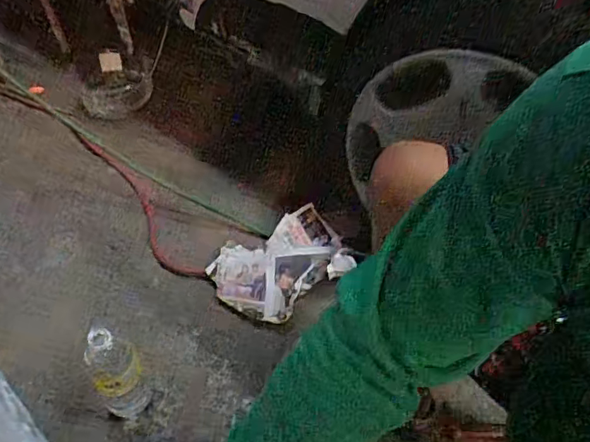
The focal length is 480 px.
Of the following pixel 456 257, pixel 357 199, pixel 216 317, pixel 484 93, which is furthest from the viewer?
pixel 357 199

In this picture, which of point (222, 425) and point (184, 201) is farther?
point (184, 201)

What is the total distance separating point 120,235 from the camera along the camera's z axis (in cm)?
114.5

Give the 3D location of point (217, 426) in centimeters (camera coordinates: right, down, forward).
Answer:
(-14.3, 38.0, 89.6)

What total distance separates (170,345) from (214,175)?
40.4 cm

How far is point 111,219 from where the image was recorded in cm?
115.9

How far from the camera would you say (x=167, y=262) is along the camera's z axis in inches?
45.40

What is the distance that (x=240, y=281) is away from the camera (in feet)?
3.520

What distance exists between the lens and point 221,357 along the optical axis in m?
0.960

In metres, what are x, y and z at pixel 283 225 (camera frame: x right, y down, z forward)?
(-0.027, 0.011, 1.134)

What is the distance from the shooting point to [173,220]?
3.831 feet

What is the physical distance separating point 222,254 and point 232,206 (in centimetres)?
13.0

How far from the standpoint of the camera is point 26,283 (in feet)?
3.378

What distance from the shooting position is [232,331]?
992 mm

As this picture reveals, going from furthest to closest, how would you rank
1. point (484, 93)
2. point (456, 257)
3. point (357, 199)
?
1. point (357, 199)
2. point (484, 93)
3. point (456, 257)

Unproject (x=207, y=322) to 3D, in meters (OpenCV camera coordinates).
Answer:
(-0.179, 0.209, 0.993)

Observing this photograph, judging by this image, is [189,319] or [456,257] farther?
[189,319]

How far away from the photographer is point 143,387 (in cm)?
90.2

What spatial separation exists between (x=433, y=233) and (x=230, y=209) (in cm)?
84.4

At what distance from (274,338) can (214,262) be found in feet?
0.747

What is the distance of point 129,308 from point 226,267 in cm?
22.4

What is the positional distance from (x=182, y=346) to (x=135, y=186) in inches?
16.94

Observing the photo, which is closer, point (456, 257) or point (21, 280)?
point (456, 257)
